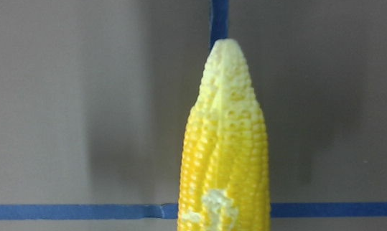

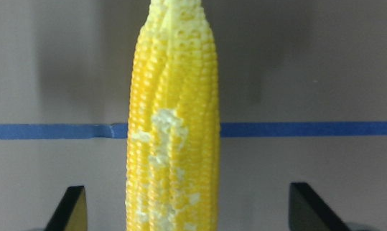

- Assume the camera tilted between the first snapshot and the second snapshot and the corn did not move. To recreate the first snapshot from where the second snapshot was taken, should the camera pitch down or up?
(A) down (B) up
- (B) up
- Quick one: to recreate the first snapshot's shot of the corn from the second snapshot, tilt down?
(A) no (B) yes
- (A) no
